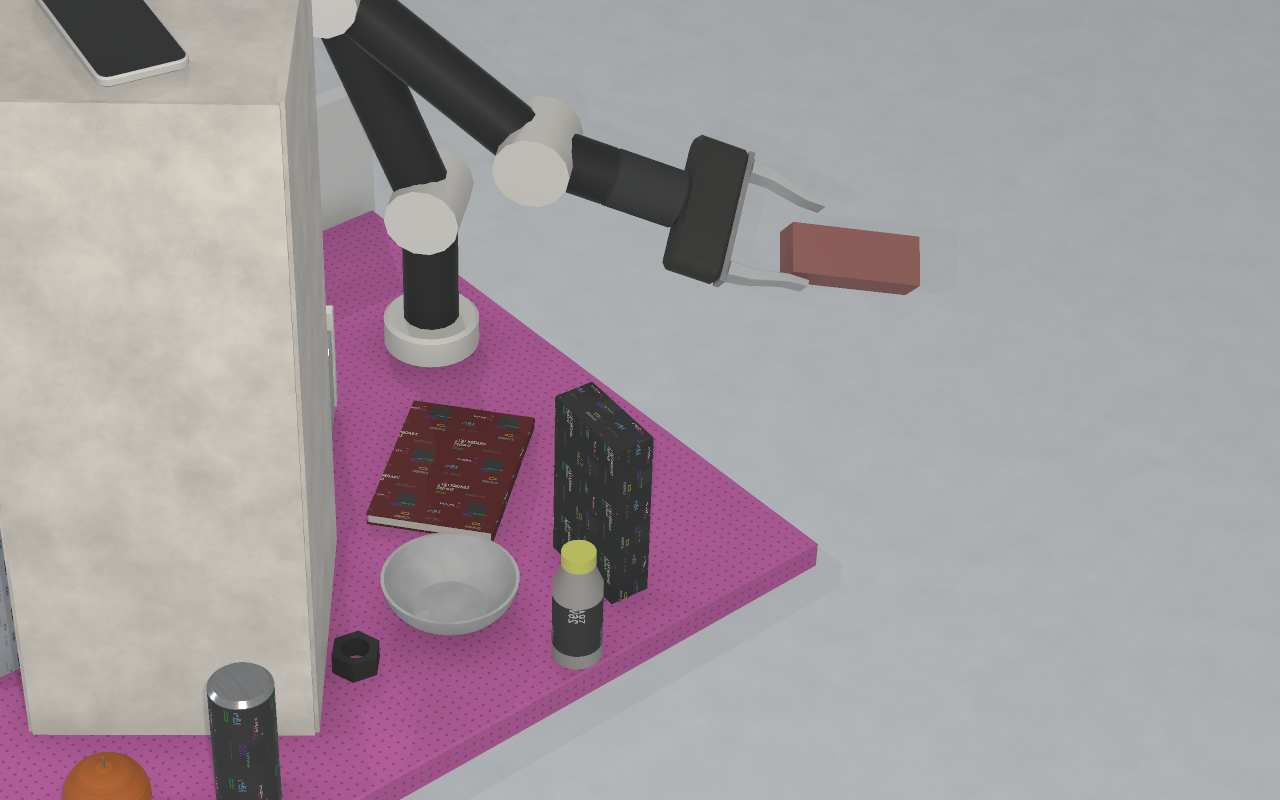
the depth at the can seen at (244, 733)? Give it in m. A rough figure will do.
2.2
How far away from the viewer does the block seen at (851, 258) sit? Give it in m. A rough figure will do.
2.6
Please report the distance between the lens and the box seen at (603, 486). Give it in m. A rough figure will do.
2.4
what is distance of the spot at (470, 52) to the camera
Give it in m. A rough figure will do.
5.1
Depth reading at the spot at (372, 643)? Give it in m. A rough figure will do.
2.4
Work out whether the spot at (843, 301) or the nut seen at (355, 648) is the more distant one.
spot at (843, 301)
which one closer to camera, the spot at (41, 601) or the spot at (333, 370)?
spot at (41, 601)
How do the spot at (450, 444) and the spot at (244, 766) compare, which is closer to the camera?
spot at (244, 766)
